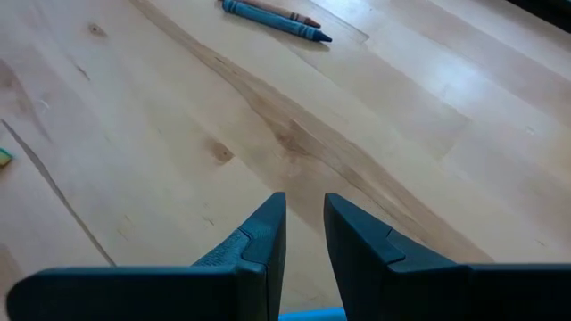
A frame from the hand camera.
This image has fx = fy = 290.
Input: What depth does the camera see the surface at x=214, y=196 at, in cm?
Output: 16.8 cm.
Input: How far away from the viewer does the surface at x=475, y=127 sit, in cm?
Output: I'd say 19.6 cm.
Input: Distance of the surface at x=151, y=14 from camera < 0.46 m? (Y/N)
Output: Y.
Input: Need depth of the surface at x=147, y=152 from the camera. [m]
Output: It's 0.178 m away.
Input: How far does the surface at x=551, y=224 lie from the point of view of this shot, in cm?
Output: Roughly 16.8 cm.
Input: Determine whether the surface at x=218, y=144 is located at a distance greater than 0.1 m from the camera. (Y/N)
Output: Y.
